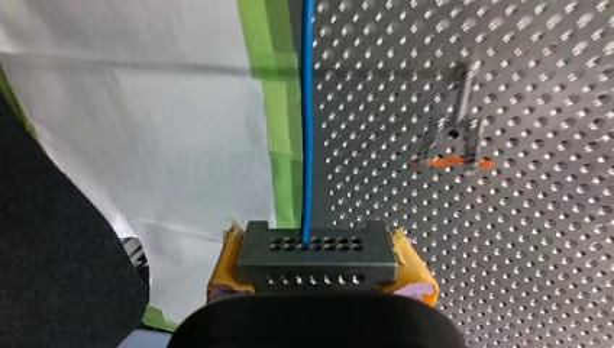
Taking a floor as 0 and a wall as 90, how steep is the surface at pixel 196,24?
2 deg

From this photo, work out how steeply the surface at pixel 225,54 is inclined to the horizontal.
0 deg

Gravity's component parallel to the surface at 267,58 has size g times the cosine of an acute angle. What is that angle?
89 deg

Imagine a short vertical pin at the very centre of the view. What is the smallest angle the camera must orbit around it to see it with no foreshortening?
53 deg

